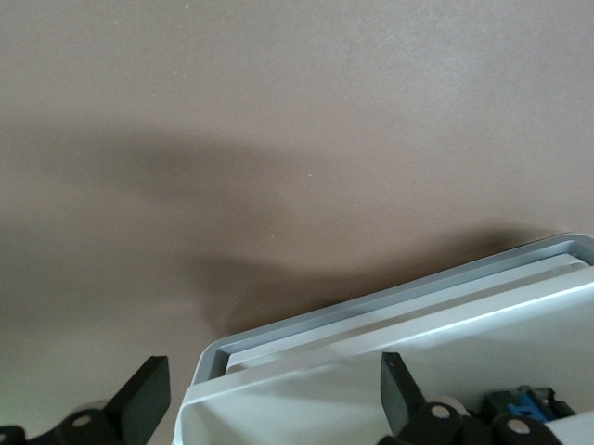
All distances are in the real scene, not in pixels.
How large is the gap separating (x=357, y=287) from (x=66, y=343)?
0.228 metres

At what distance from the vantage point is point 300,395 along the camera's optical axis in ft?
0.596

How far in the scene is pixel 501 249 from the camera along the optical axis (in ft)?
0.846

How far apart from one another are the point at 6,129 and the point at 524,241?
349 mm

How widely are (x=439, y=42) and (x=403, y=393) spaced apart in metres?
0.191

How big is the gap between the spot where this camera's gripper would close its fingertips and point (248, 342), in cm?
10.2

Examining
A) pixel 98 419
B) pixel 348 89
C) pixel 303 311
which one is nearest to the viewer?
pixel 98 419

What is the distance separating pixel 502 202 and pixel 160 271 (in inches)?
9.58

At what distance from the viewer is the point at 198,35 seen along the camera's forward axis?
0.203 meters

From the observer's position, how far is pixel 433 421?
0.327ft

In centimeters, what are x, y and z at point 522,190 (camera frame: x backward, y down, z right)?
(-24.2, -2.4, 15.0)

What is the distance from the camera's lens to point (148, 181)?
23.2 cm

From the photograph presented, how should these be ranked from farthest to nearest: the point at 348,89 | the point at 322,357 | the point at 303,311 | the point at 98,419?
the point at 303,311 > the point at 348,89 > the point at 322,357 > the point at 98,419

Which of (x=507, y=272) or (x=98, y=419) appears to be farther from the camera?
(x=507, y=272)

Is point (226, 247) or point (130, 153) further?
point (226, 247)

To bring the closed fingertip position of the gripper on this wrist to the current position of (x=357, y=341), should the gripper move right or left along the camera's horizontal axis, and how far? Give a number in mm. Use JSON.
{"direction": "right", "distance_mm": 39}

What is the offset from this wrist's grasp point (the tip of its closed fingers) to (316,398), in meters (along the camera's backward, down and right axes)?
(-0.018, 0.025, 0.019)

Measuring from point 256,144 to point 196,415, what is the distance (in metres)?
0.157

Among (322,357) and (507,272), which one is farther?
(507,272)

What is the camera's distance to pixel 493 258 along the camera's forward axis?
0.252 metres

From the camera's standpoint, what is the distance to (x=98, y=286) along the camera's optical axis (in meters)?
0.259

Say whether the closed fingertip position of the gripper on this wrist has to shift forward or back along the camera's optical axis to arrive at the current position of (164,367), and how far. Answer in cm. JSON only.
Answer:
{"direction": "back", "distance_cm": 1.9}

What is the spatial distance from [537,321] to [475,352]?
32mm

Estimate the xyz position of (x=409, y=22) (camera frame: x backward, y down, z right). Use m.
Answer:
(-0.203, -0.116, 0.063)

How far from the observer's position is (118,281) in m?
0.258

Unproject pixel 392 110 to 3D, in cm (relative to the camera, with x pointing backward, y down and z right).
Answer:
(-22.1, -7.1, 5.7)

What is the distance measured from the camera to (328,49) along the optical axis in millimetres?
207
